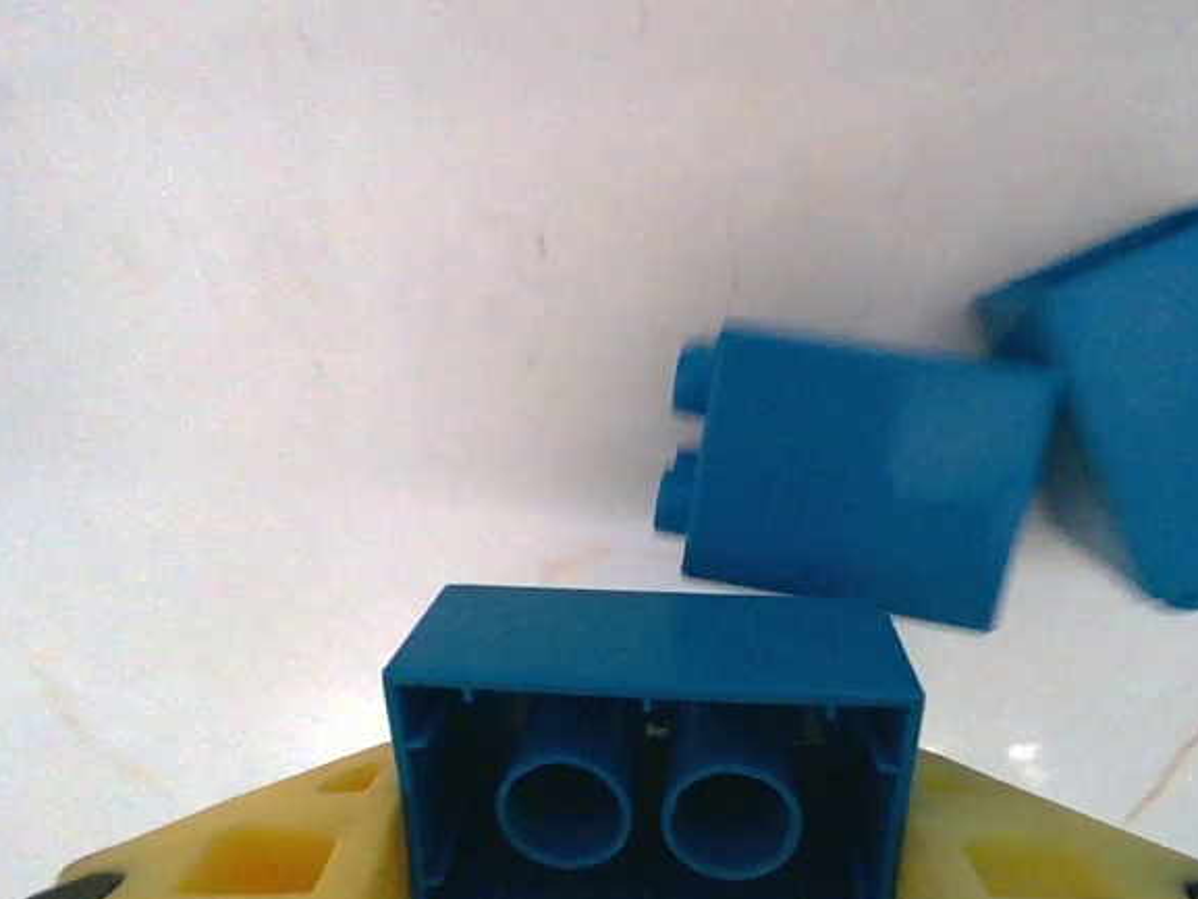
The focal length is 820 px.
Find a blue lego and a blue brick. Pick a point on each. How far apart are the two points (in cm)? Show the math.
Blue lego: pixel (646, 773), depth ≈ 9.0 cm
Blue brick: pixel (1172, 322), depth ≈ 8.7 cm
Offset in the image plane ≈ 7.5 cm
Depth offset = 9.0 − 8.7 = 0.3 cm
Distance = √(offset in the image plane² + depth offset²) = √(7.5² + 0.3²) = 7.5 cm
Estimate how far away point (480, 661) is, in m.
0.078
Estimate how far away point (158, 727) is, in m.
0.158
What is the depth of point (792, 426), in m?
0.094
